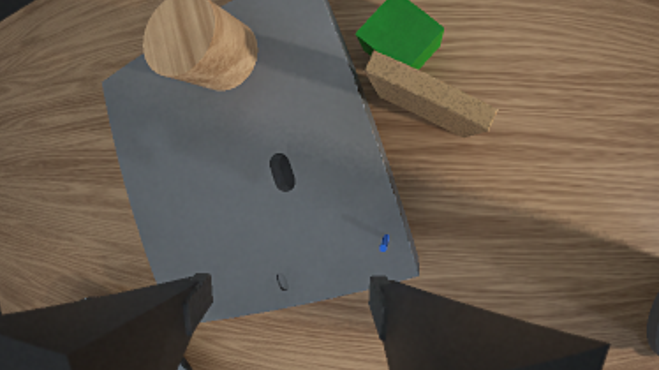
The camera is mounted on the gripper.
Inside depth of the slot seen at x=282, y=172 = 18 mm
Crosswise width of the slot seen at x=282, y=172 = 14 mm
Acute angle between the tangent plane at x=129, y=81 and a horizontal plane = 0 deg
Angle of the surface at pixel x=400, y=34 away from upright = 90 deg
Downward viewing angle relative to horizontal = 76 deg
